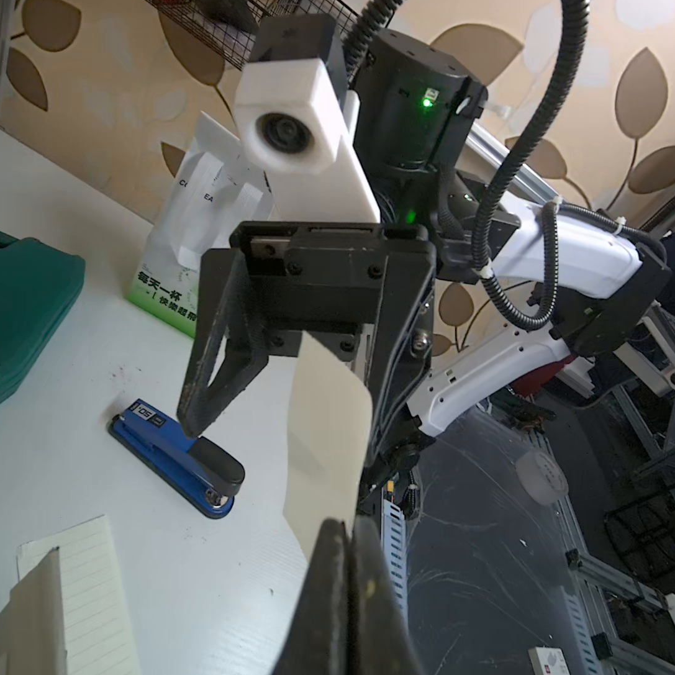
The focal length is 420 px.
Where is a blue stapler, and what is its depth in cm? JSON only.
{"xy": [190, 462], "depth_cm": 43.8}
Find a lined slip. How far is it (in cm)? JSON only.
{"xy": [99, 641], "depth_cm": 34.1}
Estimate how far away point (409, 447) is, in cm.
53.3
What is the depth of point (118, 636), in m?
0.35
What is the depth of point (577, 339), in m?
0.46
